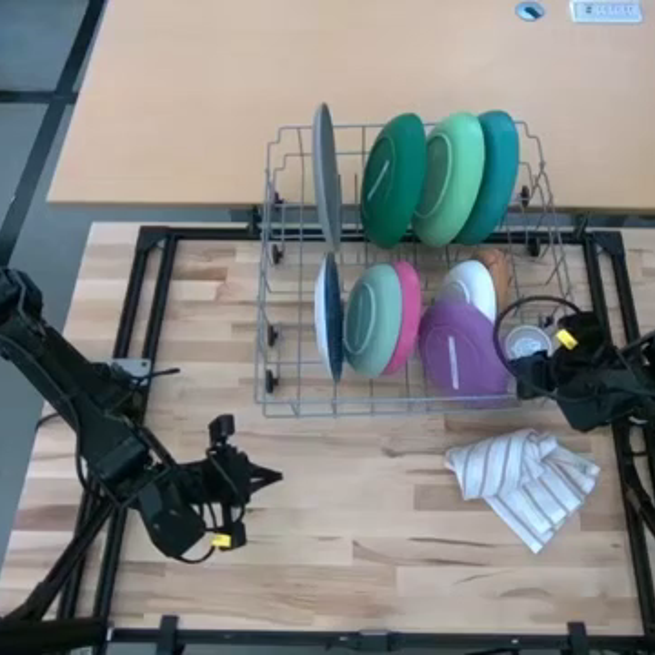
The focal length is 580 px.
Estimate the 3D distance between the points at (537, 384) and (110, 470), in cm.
53.3
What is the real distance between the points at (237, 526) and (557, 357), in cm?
49.8
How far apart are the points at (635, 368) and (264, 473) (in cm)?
51.8
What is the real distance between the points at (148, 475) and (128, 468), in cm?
2.5
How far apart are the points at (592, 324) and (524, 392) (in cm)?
13.0
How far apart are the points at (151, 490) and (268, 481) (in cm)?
18.7
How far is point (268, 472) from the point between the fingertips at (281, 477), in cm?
2.7
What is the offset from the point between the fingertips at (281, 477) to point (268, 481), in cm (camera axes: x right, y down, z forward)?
-1.5, -0.1, -2.4
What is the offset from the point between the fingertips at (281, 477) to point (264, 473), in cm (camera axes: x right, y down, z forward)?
-2.0, -1.2, -2.4
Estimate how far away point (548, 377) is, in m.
0.75
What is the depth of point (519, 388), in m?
0.74
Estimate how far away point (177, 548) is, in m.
0.68
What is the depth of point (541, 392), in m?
0.74
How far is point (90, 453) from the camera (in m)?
0.68
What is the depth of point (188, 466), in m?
0.77
